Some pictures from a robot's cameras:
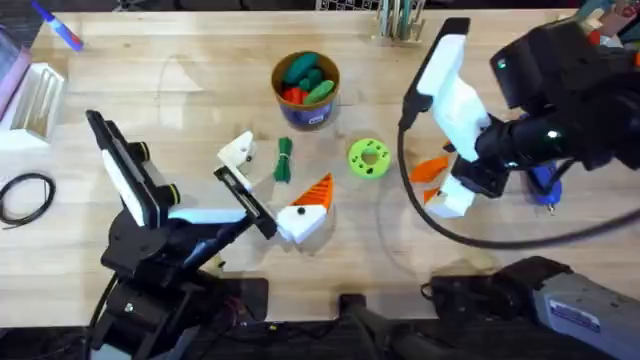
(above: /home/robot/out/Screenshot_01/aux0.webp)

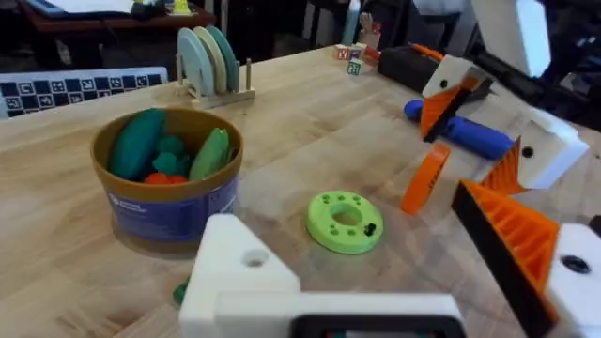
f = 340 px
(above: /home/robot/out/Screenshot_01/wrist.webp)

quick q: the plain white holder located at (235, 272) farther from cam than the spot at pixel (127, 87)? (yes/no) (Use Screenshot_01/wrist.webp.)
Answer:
no
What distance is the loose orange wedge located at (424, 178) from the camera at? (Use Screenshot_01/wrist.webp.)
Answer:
40.5 cm
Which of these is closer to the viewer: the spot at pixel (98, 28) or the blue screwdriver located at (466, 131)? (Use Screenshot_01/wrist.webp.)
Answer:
the blue screwdriver located at (466, 131)
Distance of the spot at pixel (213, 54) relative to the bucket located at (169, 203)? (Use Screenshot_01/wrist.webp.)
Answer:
34.4 cm
